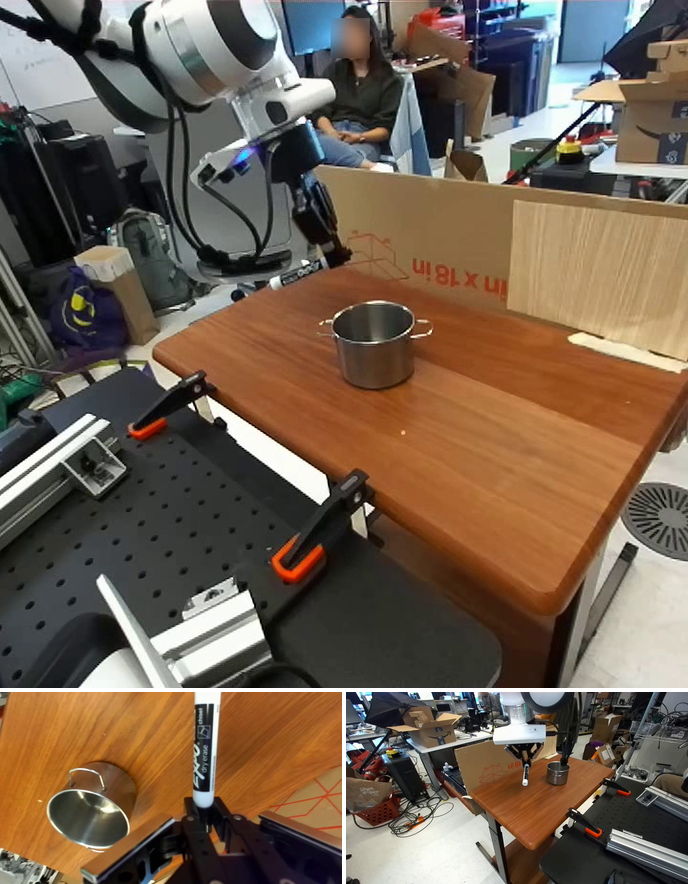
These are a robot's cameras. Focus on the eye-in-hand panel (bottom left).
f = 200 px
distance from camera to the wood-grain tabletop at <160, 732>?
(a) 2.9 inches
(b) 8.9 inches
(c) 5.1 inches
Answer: (b)
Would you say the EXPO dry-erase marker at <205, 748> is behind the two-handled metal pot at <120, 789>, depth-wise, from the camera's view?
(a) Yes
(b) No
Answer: (b)
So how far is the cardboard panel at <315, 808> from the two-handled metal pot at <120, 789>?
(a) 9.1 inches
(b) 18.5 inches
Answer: (a)
